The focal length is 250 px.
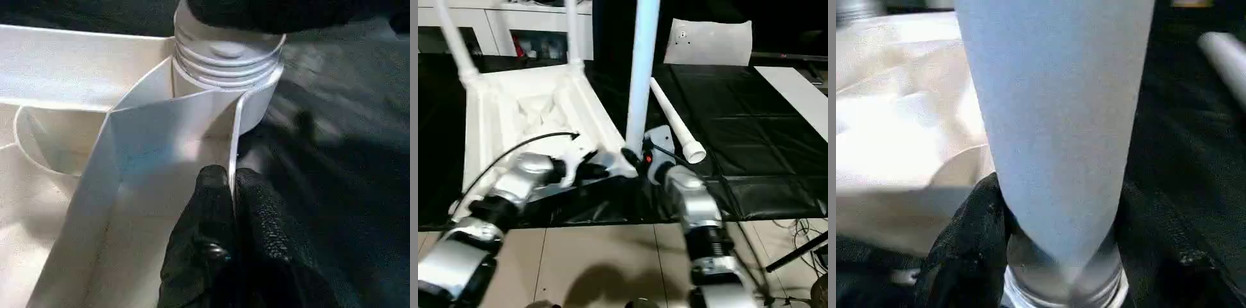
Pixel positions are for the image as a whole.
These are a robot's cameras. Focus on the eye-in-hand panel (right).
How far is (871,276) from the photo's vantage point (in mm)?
164

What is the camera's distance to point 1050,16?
42mm

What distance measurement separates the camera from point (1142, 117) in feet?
0.97

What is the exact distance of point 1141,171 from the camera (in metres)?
0.23

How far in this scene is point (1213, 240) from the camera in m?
0.17

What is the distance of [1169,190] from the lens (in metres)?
0.21

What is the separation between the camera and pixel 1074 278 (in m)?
0.09

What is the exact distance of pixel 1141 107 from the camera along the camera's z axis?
31.2 cm
